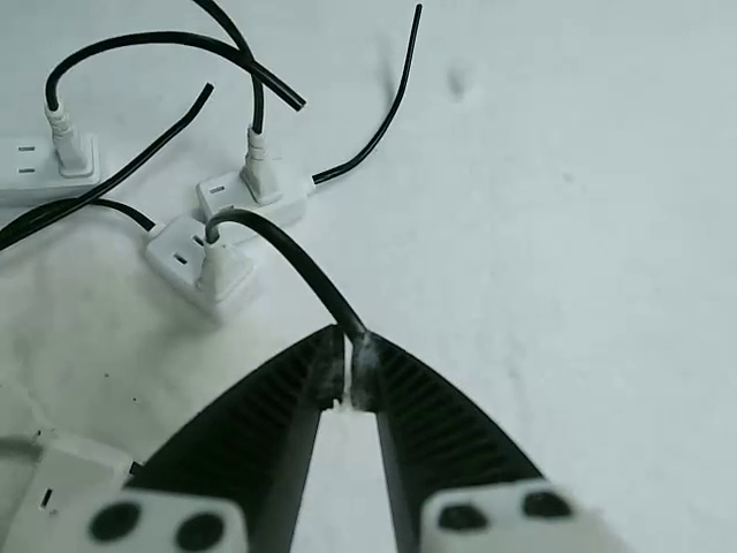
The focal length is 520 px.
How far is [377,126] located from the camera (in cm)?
29.1

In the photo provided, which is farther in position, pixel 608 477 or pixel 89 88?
pixel 89 88

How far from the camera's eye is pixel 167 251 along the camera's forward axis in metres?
0.232

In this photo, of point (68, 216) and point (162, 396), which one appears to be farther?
point (68, 216)

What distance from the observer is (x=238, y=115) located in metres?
0.286

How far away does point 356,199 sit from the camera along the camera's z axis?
272 mm

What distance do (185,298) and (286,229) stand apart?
0.058 metres

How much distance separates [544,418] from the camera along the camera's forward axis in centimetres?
23.6

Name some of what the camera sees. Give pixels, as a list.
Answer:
- black cord (293, 259)

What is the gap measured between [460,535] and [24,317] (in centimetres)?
23.6

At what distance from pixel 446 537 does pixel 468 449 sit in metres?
0.022

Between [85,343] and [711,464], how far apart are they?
28.6cm

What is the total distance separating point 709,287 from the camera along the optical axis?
0.269 meters

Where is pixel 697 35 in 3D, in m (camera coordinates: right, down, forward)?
(0.209, -0.159, 0.342)

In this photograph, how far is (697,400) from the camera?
0.246 metres

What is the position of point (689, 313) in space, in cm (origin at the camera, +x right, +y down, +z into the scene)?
(15.6, 1.9, 26.2)

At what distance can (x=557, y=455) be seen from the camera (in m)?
0.230

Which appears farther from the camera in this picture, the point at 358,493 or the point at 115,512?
the point at 358,493
